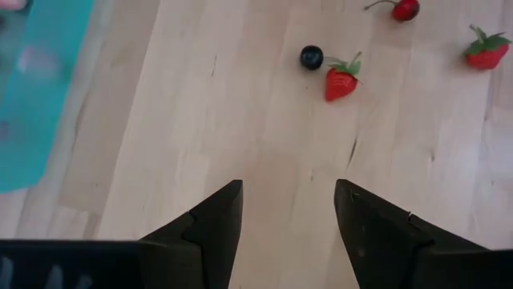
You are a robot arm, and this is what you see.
the small dark round fruit at (313, 55) lateral displacement (cm; use signs: + is left):
-4.5
the small red fruit at (486, 50) left-right relation to gripper:
right
distance from camera to the small dark round fruit at (313, 55) (cm):
26.6
